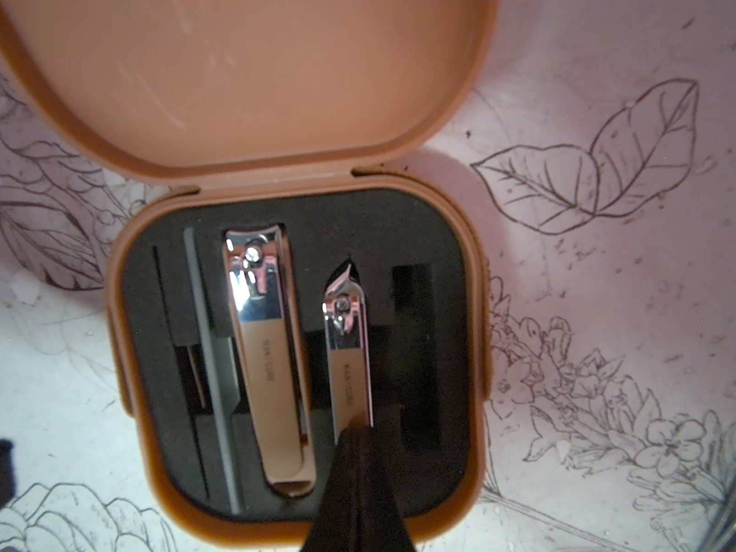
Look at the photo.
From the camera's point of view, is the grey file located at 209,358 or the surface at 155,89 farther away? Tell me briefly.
I think the grey file located at 209,358.
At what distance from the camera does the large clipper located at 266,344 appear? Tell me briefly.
I'd estimate 3.5 inches.
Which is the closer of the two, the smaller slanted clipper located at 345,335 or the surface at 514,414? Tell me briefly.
The smaller slanted clipper located at 345,335 is nearer the lens.
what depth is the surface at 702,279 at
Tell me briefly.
It's 4.0 inches away.
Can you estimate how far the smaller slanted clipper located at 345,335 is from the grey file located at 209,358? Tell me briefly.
Looks like 1.6 inches.
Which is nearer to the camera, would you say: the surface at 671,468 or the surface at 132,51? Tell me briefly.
The surface at 132,51, I think.
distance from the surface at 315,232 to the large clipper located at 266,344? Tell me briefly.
Best guess: 1.3 inches.
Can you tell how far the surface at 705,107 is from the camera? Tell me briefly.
Roughly 3.7 inches.
